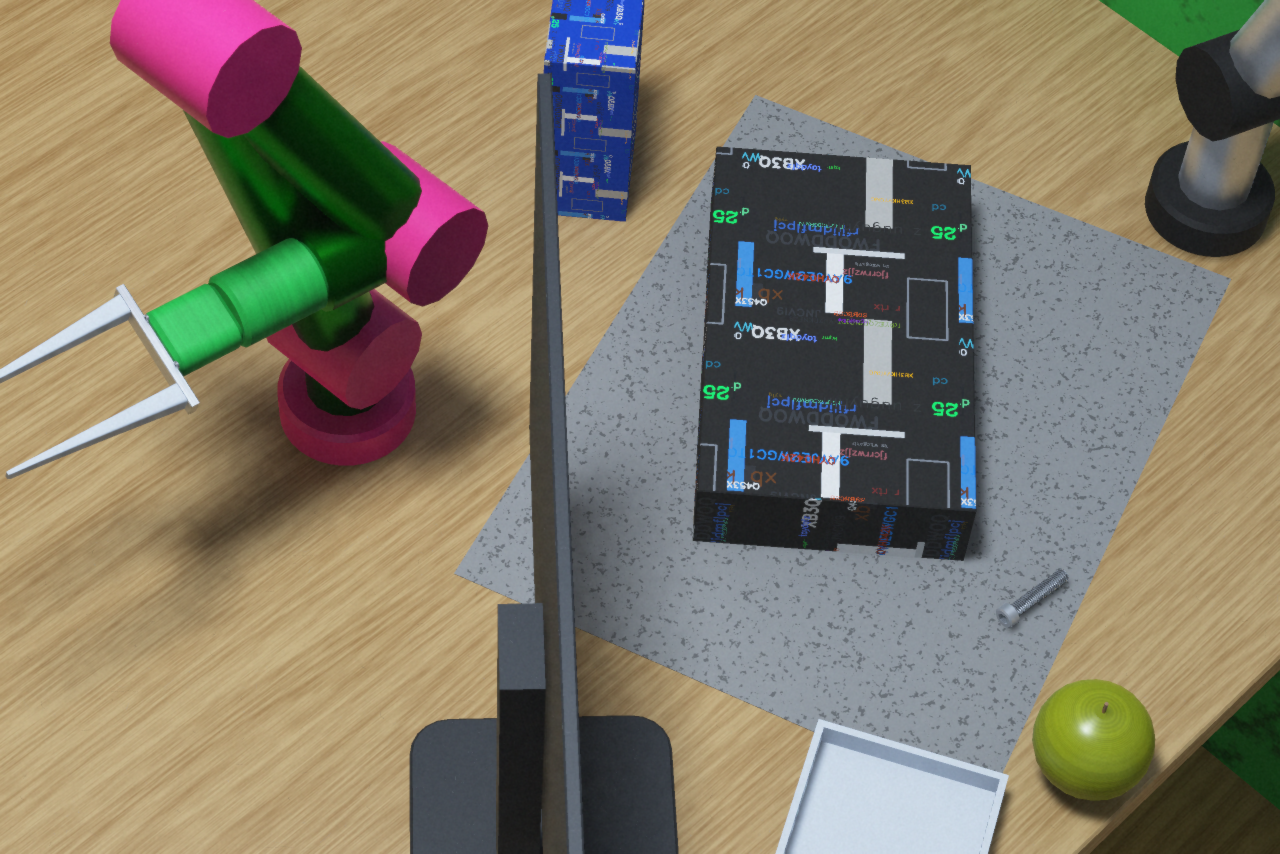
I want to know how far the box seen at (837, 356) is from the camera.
6.3ft.
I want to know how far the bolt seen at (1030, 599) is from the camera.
6.2ft.
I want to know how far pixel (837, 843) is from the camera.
5.8ft.
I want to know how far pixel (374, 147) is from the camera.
5.5ft.
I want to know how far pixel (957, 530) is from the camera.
6.2ft.
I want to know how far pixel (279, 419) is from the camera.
6.4ft.
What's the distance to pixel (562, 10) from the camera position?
6.5ft.
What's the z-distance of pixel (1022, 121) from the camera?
7.1ft.
